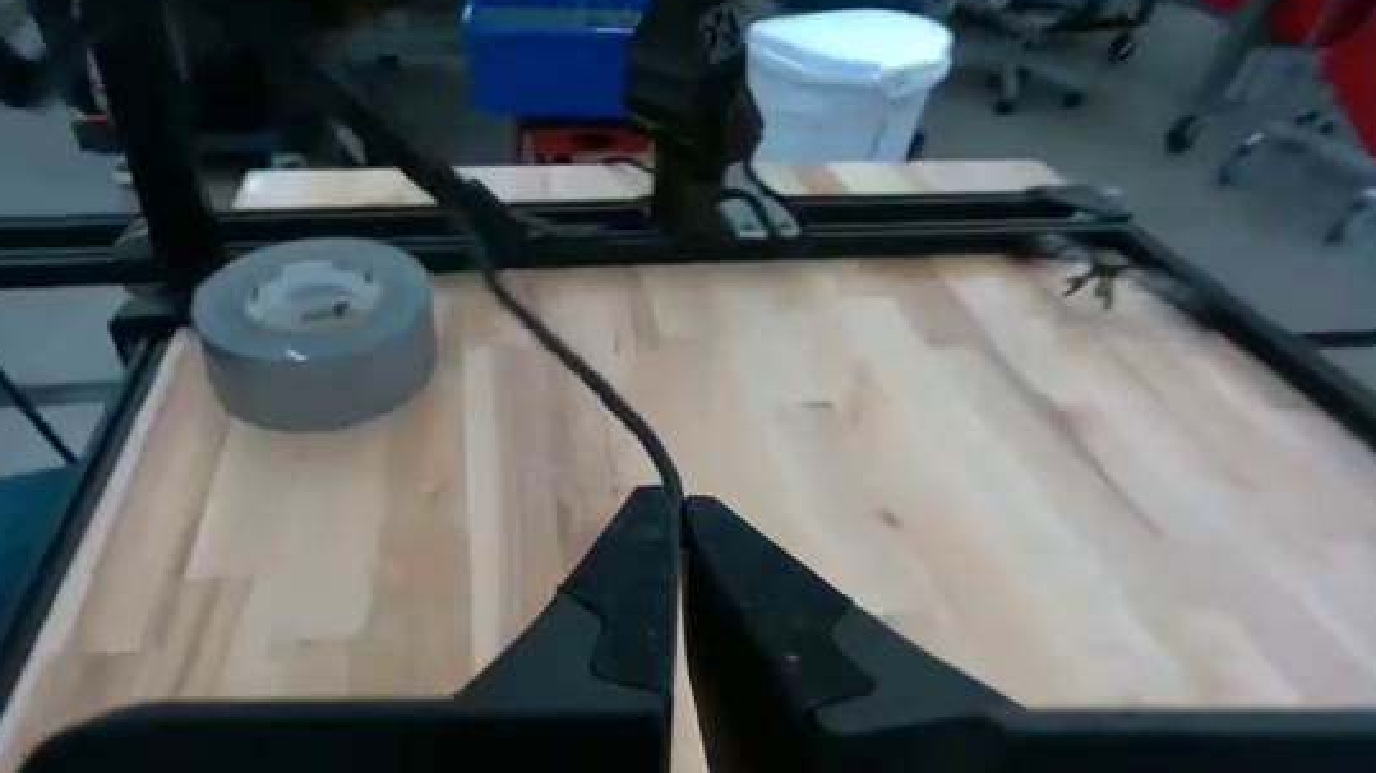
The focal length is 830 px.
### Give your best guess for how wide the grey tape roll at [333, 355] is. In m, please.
about 0.121 m

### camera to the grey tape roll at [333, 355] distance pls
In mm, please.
about 436 mm

